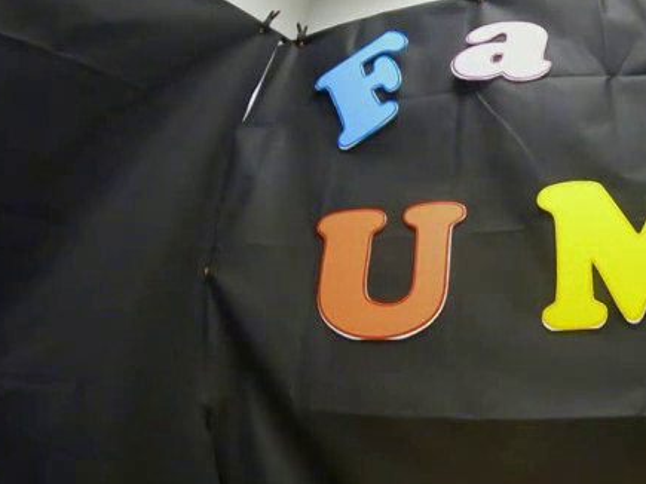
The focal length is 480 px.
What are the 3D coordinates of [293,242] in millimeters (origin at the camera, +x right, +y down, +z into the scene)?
(-61, 0, 964)

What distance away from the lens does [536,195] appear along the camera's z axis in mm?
762

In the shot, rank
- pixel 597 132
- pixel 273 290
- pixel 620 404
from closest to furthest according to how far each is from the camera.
pixel 620 404 → pixel 597 132 → pixel 273 290

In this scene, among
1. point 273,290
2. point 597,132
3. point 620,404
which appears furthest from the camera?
point 273,290

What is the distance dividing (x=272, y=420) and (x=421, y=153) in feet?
2.123

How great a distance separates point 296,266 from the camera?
37.04 inches

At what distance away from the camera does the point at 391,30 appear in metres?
1.088

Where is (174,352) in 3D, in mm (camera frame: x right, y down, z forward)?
(-305, 216, 879)

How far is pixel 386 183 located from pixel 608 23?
2.061 ft

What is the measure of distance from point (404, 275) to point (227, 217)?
42.0cm

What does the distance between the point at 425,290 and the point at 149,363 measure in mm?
543

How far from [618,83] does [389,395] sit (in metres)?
0.797

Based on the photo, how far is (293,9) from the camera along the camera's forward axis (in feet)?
4.783

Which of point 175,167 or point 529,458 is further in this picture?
point 175,167

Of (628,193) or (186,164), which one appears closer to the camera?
(628,193)

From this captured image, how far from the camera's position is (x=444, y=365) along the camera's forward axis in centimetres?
72.9

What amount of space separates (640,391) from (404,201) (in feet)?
1.882

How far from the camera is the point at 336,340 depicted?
0.843 metres

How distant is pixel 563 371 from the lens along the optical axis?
2.056 ft

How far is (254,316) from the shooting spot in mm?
914

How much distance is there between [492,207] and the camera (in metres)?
0.797

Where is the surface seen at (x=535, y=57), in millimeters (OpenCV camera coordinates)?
(395, -462, 872)

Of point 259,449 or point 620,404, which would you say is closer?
point 620,404
